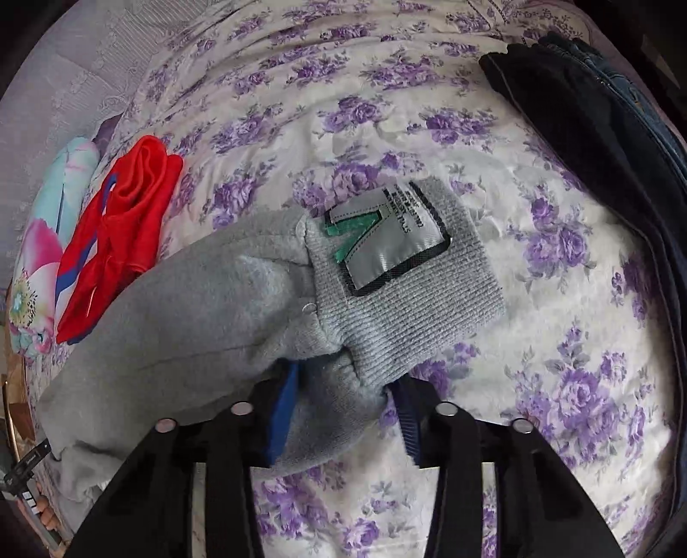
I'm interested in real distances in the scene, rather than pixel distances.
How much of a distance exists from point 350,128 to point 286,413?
0.172 m

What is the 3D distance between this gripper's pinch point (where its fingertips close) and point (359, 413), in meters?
0.038

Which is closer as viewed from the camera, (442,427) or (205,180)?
(442,427)

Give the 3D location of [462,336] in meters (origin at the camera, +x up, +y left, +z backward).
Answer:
(-0.016, -0.044, -0.092)

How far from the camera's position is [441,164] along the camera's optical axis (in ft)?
0.425

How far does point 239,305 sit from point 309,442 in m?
0.069

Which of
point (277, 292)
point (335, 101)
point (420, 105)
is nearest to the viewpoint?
point (277, 292)

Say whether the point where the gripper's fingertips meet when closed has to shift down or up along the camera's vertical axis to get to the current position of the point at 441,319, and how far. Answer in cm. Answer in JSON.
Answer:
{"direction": "up", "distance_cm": 2.7}

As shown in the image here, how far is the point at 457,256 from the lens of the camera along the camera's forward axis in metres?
0.090

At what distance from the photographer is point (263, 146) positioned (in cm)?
17.4

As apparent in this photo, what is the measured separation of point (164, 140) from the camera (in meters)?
0.239

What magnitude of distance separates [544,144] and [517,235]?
0.085 metres

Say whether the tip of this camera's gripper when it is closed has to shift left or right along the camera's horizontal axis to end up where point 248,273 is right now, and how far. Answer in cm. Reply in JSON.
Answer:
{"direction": "left", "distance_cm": 4.6}

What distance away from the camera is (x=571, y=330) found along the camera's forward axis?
0.091 meters

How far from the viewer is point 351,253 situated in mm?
104

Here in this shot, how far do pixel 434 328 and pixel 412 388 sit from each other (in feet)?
0.076

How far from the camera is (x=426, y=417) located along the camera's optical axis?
0.240ft

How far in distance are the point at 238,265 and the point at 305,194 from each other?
5.9cm

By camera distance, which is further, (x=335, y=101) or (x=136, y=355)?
(x=335, y=101)

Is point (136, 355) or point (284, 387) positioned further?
point (136, 355)

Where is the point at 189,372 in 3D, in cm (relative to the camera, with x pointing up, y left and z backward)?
(-4.1, 7.9, -11.4)

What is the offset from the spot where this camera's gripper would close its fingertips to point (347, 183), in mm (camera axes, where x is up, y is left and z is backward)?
(98, 0, -12)

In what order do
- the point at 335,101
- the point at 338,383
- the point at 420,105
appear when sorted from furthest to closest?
1. the point at 335,101
2. the point at 420,105
3. the point at 338,383

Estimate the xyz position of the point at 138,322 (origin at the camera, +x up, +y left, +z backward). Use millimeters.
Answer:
(-19, 132, -130)

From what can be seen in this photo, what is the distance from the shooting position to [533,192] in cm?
11.0

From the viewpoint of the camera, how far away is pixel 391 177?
0.443 feet
